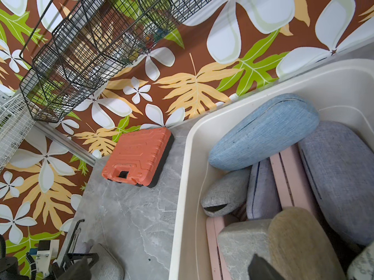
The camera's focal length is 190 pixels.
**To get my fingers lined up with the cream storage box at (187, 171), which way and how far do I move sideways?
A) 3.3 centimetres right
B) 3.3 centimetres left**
A

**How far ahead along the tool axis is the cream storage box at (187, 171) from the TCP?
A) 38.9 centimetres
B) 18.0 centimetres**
B

